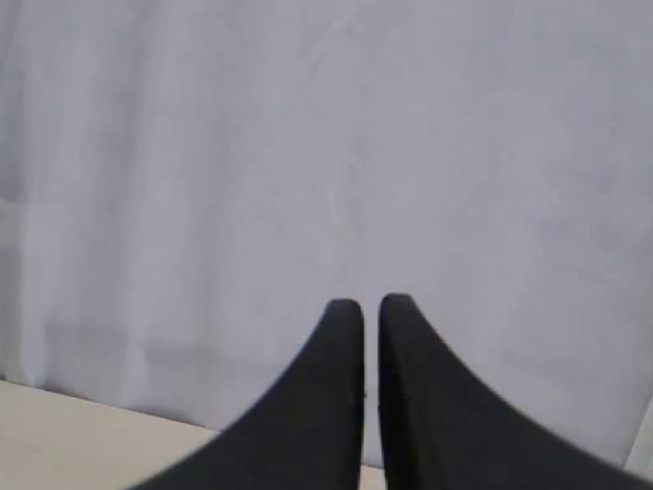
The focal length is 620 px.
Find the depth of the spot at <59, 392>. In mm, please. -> 1015
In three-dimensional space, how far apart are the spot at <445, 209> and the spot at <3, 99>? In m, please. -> 0.658
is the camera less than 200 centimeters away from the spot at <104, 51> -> Yes
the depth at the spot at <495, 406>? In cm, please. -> 7.8
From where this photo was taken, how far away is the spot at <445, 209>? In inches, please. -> 33.5
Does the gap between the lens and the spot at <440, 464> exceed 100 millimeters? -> No
